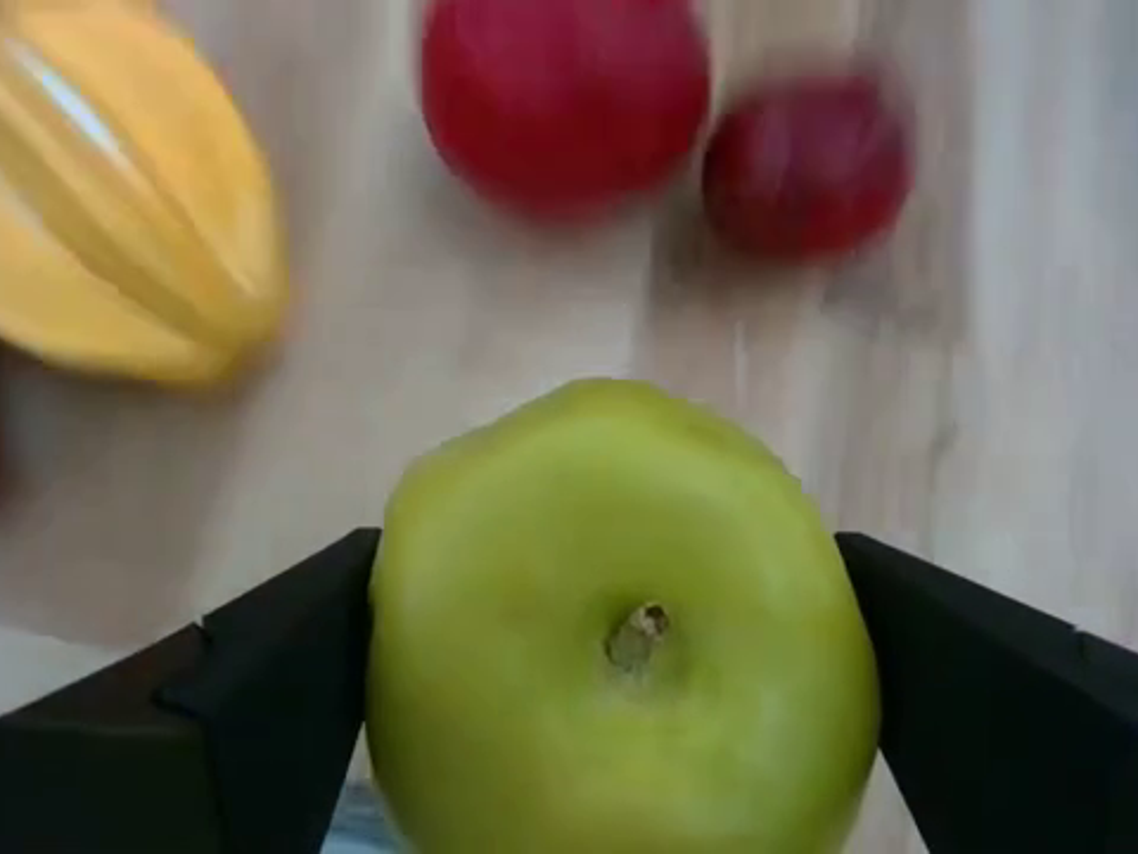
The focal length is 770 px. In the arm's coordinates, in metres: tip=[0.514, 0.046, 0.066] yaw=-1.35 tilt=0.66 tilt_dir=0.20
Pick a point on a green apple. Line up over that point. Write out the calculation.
Green apple: at (622, 629)
Spot straight below the gripper: (612, 560)
Error right in the picture ≈ -0.001 m
Error up in the picture ≈ -0.011 m
Picture right, in the arm's axes = (cos(yaw), sin(yaw)) = (cos(-1.35), sin(-1.35)) = (0.219, -0.976)
Picture up, in the arm's axes = (-sin(yaw), cos(yaw)) = (0.976, 0.219)
Move = error right × picture right + error up × picture up = -0.001 × (0.219, -0.976) + (-0.011) × (0.976, 0.219) = (-0.011, -0.001) m
Target = tip + move = (0.514, 0.046) + (-0.011, -0.001) = (0.503, 0.045) m
Distance to move = √((-0.011)² + (-0.001)²) = 0.011 m
Lined up before moving (within 0.02 m)? 0.011 < 0.02, so yes
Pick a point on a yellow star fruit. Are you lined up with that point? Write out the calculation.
Yellow star fruit: at (77, 202)
Spot straight below the gripper: (612, 560)
Error right in the picture ≈ -0.103 m
Error up in the picture ≈ 0.074 m
Picture right, in the arm's axes = (cos(yaw), sin(yaw)) = (cos(-1.35), sin(-1.35)) = (0.219, -0.976)
Picture up, in the arm's axes = (-sin(yaw), cos(yaw)) = (0.976, 0.219)
Move = error right × picture right + error up × picture up = -0.103 × (0.219, -0.976) + 0.074 × (0.976, 0.219) = (0.050, 0.117) m
Target = tip + move = (0.514, 0.046) + (0.050, 0.117) = (0.564, 0.163) m
Distance to move = √(0.050² + 0.117²) = 0.127 m
Lined up (within 0.02 m)? 0.127 ≥ 0.02, so no
